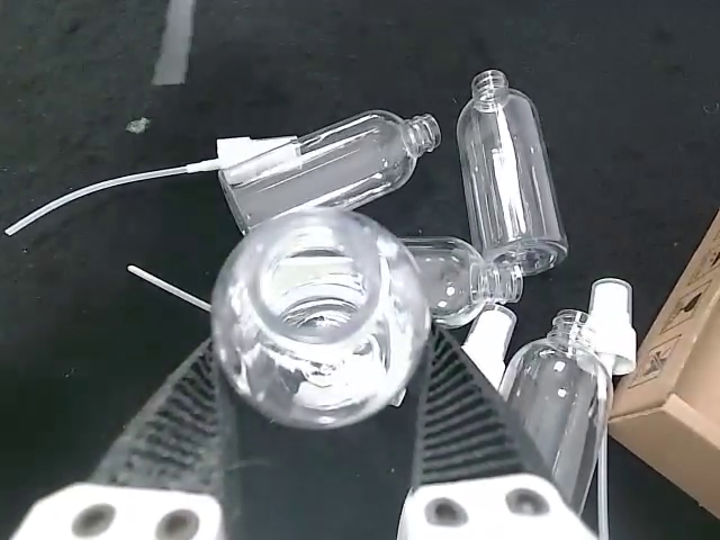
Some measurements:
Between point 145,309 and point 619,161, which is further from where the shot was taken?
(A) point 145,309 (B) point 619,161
(B) point 619,161

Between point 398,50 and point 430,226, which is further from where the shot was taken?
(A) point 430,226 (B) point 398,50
(B) point 398,50

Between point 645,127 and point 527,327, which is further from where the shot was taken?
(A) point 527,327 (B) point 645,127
(B) point 645,127

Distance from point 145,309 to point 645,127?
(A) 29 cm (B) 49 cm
(A) 29 cm

